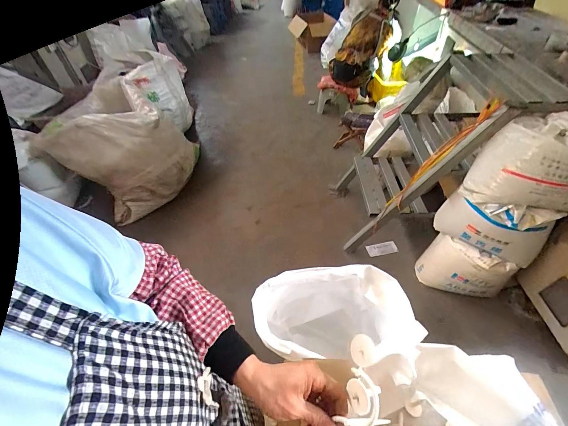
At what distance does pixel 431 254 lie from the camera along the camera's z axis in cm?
139.5

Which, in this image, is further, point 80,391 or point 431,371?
point 431,371

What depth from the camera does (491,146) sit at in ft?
2.923

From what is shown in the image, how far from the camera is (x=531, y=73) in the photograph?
0.925m

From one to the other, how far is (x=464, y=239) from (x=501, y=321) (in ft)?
1.762

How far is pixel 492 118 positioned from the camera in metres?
0.829

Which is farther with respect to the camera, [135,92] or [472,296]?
[472,296]

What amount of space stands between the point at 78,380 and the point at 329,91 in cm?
181.3

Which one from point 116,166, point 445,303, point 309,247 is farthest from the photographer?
point 309,247

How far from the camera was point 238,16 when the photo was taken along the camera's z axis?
118.8 cm

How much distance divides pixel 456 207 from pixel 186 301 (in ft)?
3.828

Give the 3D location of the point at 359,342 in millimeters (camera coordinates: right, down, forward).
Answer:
(93, 161, 340)

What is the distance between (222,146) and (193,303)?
186.4 centimetres

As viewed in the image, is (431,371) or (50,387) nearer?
(50,387)

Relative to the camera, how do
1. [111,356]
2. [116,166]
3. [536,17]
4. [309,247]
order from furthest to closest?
1. [309,247]
2. [116,166]
3. [536,17]
4. [111,356]

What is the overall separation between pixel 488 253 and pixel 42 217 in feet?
4.575

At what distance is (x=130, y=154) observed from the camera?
1292 millimetres

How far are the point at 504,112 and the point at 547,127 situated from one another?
0.115m

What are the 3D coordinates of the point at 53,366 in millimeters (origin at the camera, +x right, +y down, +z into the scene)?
(-148, 99, 176)

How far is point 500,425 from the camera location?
402 millimetres

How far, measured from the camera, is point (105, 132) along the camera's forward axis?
3.784 feet

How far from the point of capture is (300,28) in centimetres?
119.1

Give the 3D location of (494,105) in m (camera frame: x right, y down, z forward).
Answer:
(0.634, -0.323, 0.827)
